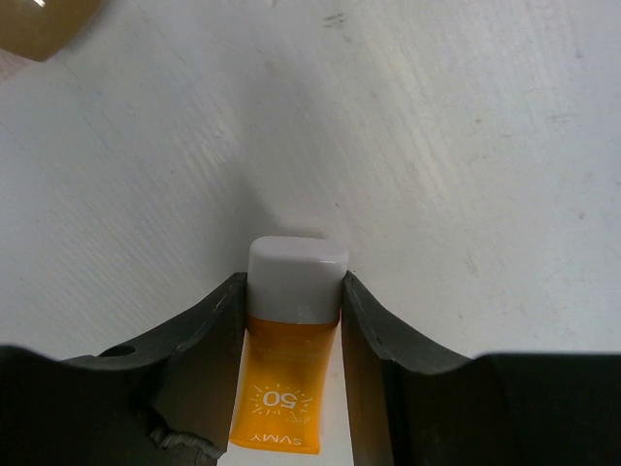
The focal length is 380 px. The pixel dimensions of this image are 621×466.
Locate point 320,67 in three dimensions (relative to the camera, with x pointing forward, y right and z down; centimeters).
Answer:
(12.0, 0.3, -5.4)

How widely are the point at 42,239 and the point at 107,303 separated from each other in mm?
36

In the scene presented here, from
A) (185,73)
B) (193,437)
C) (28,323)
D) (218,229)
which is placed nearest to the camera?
(193,437)

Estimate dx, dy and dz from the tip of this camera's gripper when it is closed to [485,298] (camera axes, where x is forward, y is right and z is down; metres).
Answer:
(0.008, 0.079, 0.008)

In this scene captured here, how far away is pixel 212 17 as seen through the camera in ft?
0.37

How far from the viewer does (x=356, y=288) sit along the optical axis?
0.404 feet

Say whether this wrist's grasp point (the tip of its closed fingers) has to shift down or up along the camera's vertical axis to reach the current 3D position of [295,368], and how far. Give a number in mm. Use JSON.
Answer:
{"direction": "down", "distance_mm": 29}

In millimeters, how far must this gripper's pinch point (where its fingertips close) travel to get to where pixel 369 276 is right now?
30

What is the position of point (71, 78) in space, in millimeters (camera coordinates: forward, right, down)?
(121, -77, -52)

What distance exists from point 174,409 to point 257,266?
2.60 inches

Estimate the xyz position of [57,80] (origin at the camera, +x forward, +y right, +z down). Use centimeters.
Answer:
(12.2, -8.2, -5.1)

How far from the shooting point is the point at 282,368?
132 mm

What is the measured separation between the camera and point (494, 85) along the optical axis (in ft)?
0.40

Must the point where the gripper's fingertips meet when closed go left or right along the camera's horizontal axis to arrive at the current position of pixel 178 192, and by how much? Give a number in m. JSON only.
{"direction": "left", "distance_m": 0.042}

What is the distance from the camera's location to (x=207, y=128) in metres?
0.13

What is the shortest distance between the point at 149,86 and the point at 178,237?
0.05 m

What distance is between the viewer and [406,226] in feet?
0.47

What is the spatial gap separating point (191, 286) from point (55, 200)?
5.9cm

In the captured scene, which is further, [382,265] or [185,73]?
[382,265]

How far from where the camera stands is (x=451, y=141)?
129mm

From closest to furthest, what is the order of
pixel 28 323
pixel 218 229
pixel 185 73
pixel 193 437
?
pixel 193 437
pixel 185 73
pixel 218 229
pixel 28 323

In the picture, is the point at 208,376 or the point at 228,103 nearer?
the point at 208,376

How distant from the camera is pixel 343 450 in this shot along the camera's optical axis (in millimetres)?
200

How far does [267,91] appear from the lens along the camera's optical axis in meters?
0.12

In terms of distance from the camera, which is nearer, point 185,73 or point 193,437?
point 193,437

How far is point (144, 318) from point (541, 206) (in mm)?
166

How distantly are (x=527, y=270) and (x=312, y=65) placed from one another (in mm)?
114
